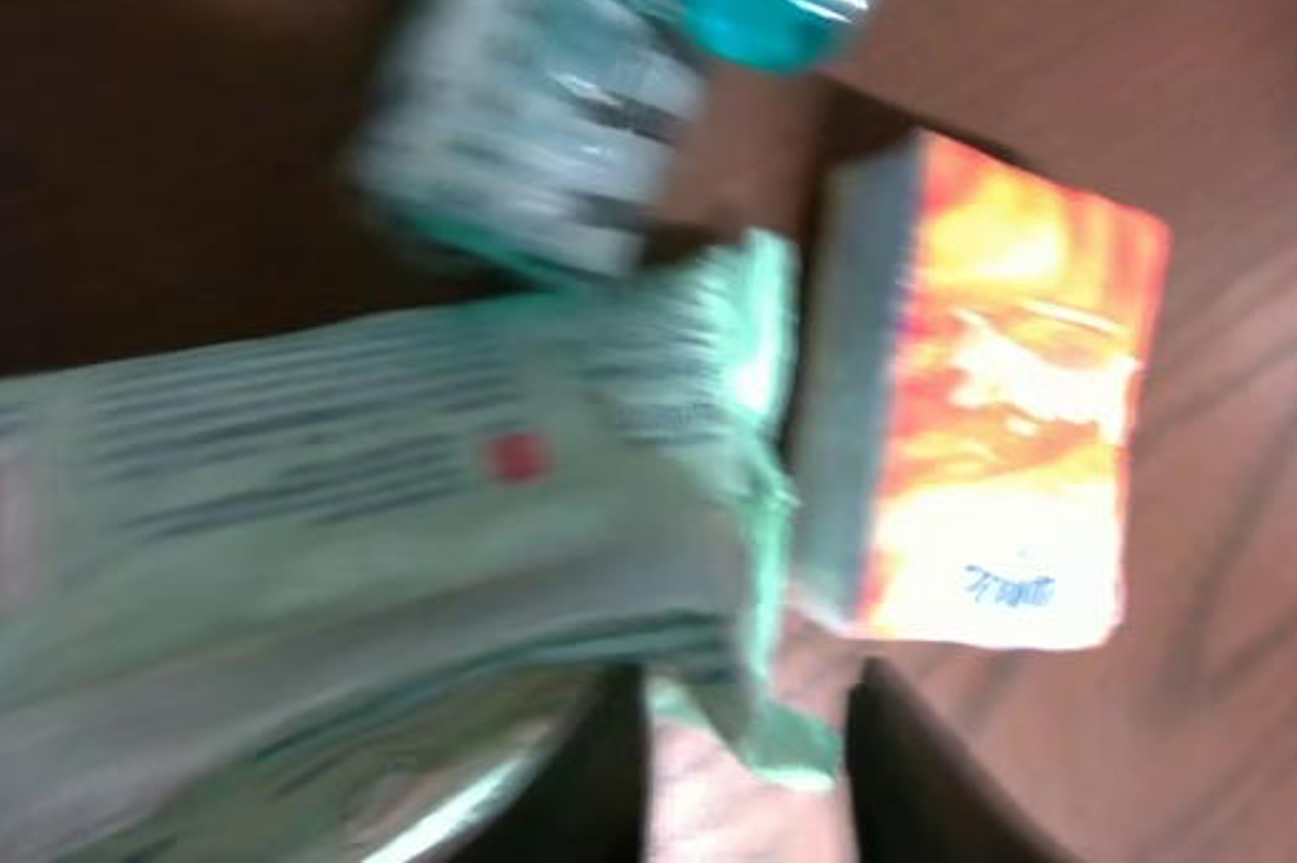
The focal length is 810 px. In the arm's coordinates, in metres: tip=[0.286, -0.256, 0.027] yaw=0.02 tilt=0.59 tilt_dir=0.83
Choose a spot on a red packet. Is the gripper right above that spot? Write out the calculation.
Red packet: pixel (988, 288)
Where the gripper would land: (734, 701)
Gap right in the picture ≈ 0.043 m
Gap up in the picture ≈ 0.051 m
Picture right, in the arm's axes = (cos(yaw), sin(yaw)) = (cos(0.02), sin(0.02)) = (1.000, 0.020)
Picture up, in the arm's axes = (-sin(yaw), cos(yaw)) = (-0.020, 1.000)
Move = gap right · picture right + gap up · picture up = 0.043 · (1.000, 0.020) + 0.051 · (-0.020, 1.000) = (0.042, 0.052) m
New position = tip + move = (0.286, -0.256) + (0.042, 0.052) = (0.328, -0.204) m
Length of the move = √(0.042² + 0.052²) = 0.067 m
Lined up (within 0.02 m)? 0.067 ≥ 0.02, so no
